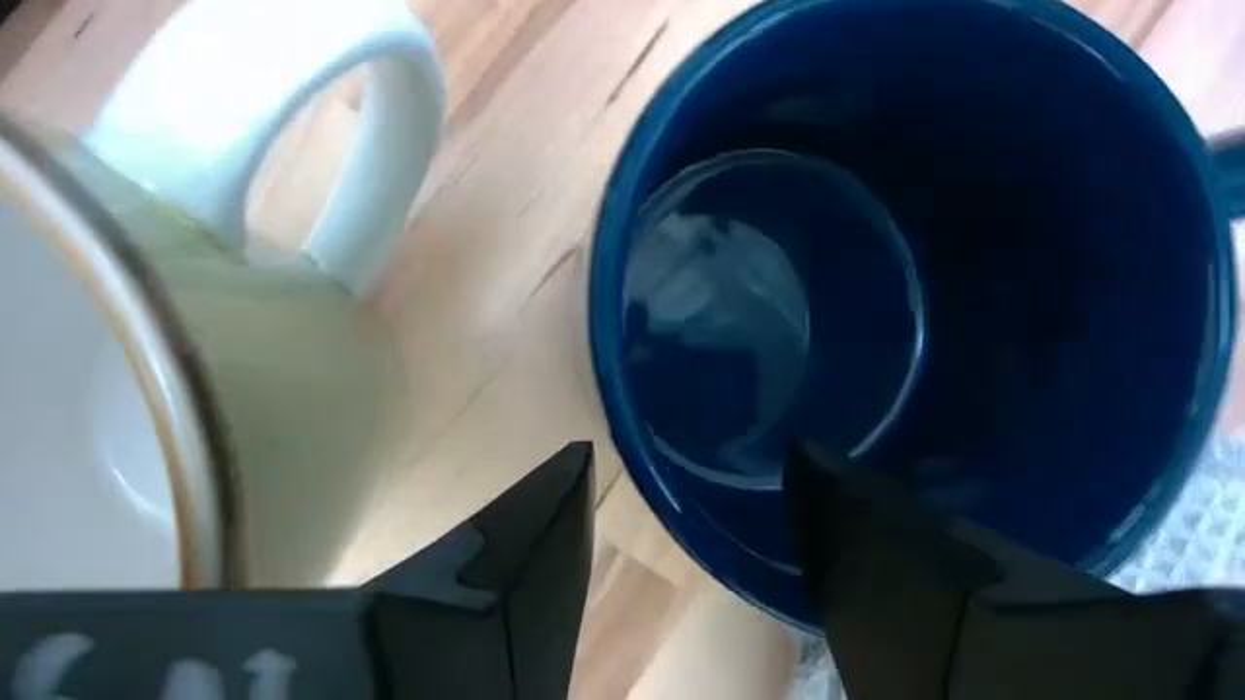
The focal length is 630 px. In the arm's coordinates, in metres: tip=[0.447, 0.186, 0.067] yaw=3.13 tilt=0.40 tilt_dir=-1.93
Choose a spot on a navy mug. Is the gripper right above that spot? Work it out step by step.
Navy mug: pixel (1004, 125)
Going straight down, the gripper lands at: (636, 433)
Gap right in the picture: about 0.059 m
Gap up in the picture: about 0.062 m
Picture right, in the arm's axes = (cos(yaw), sin(yaw)) = (cos(3.13), sin(3.13)) = (-1.000, 0.012)
Picture up, in the arm's axes = (-sin(yaw), cos(yaw)) = (-0.012, -1.000)
Move = gap right * picture right + gap up * picture up = 0.059 * (-1.000, 0.012) + 0.062 * (-0.012, -1.000) = (-0.060, -0.061) m
Target = tip + move = (0.447, 0.186) + (-0.060, -0.061) = (0.387, 0.125) m
Distance to move = sqrt((-0.060)^2 + (-0.061)^2) = 0.086 m
Lined up (within 0.02 m)? 0.086 >= 0.02, so no
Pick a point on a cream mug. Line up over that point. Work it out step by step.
Cream mug: pixel (152, 489)
Going straight down, the gripper lands at: (636, 433)
Gap right in the picture: about -0.119 m
Gap up in the picture: about -0.012 m
Picture right, in the arm's axes = (cos(yaw), sin(yaw)) = (cos(3.13), sin(3.13)) = (-1.000, 0.012)
Picture up, in the arm's axes = (-sin(yaw), cos(yaw)) = (-0.012, -1.000)
Move = gap right * picture right + gap up * picture up = -0.119 * (-1.000, 0.012) + (-0.012) * (-0.012, -1.000) = (0.119, 0.011) m
Target = tip + move = (0.447, 0.186) + (0.119, 0.011) = (0.566, 0.197) m
Distance to move = sqrt(0.119^2 + 0.011^2) = 0.120 m
Lined up to begin with (within 0.02 m)? 0.120 >= 0.02, so no
